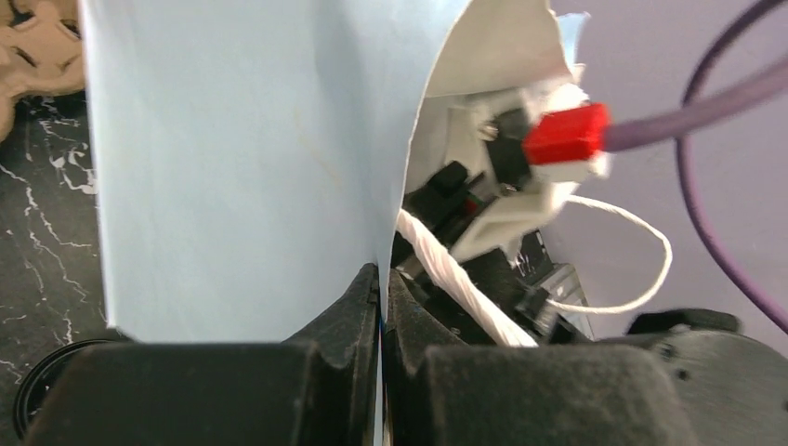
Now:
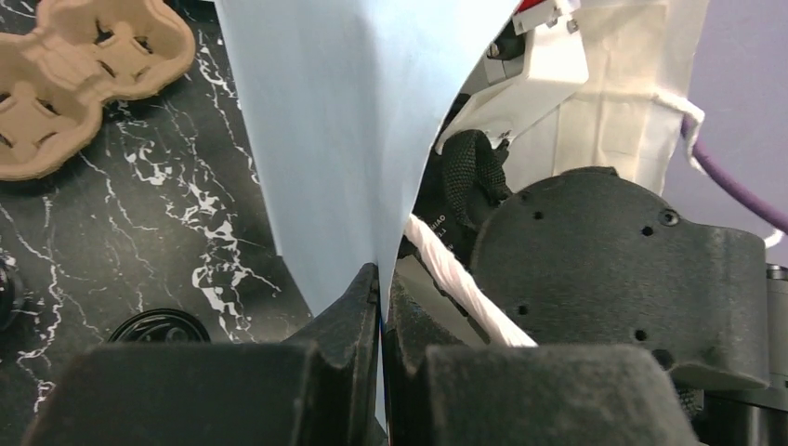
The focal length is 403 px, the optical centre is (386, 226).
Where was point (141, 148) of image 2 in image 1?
[71, 151]
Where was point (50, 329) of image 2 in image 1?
out of view
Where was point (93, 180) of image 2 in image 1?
[9, 189]
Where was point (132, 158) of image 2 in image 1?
[59, 163]
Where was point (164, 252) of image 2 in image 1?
[99, 271]
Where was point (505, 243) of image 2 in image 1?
moved
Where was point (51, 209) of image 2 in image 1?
out of view
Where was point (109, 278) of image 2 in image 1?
[29, 304]
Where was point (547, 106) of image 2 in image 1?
hidden
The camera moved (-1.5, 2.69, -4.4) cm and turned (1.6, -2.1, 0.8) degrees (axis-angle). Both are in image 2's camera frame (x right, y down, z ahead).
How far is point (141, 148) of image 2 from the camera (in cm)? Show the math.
Same point in image 1: (71, 151)
Lens distortion: small
With the camera's turn undone = (71, 151) rotated by (-1.6, 2.1, -0.8) degrees = (95, 169)
Shift in x = 95 - 141 = -46 px
Pixels from centre = 95 - 386 = -291 px
Depth = (focal length × move right - pixels from centre × move ahead) / shift = (403 × (-1.5) - (-291) × (-4.4)) / (-46) = (-604.5 - 1280.4) / (-46) = -1884.9 / (-46) = 41.0 cm
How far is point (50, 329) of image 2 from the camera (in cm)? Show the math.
Same point in image 1: out of view, so can't triangulate
Estimated depth ≈ 34.4 cm
